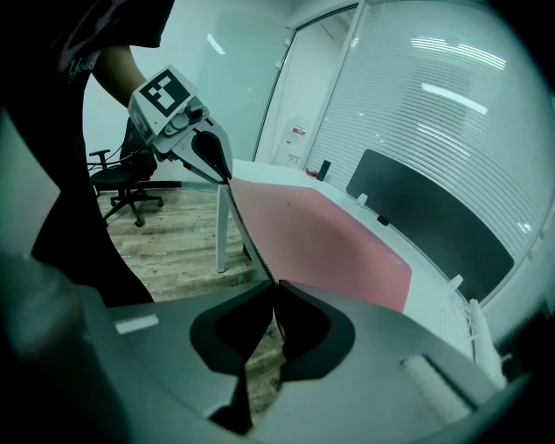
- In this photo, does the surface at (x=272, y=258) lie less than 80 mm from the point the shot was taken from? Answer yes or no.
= No
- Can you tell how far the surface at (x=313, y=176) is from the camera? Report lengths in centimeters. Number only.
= 74
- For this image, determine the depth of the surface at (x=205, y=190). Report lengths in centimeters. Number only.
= 169
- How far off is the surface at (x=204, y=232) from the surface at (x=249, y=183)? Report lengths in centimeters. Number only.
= 99
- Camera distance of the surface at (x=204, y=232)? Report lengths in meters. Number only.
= 1.13
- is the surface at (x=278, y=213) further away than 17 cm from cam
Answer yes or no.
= Yes
